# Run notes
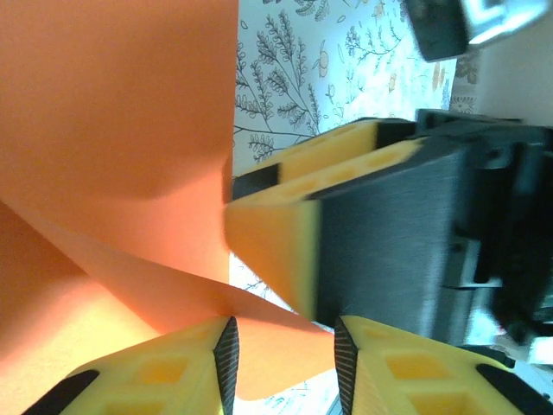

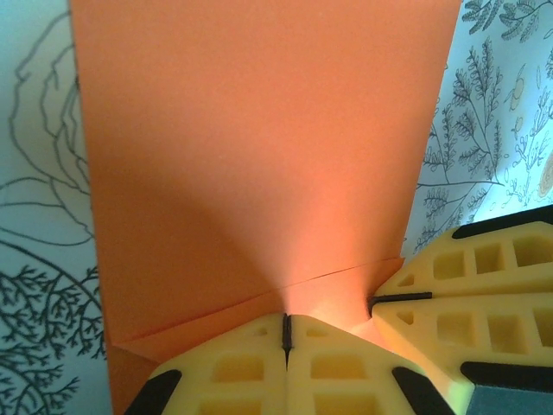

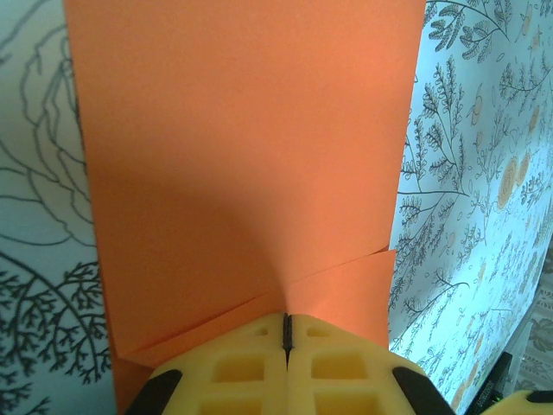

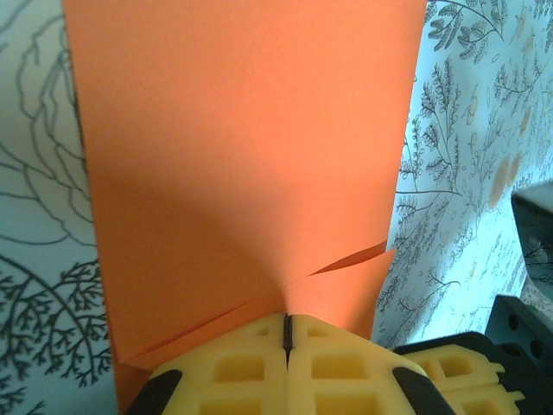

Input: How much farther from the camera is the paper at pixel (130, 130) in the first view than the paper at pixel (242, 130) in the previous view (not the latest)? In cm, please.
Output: 3.1 centimetres
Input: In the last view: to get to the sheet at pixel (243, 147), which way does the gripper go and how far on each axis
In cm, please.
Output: 0.9 centimetres left / 5.3 centimetres up / 0.1 centimetres back
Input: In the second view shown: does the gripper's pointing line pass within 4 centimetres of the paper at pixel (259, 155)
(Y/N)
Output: N
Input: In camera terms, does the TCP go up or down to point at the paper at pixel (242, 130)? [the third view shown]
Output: up
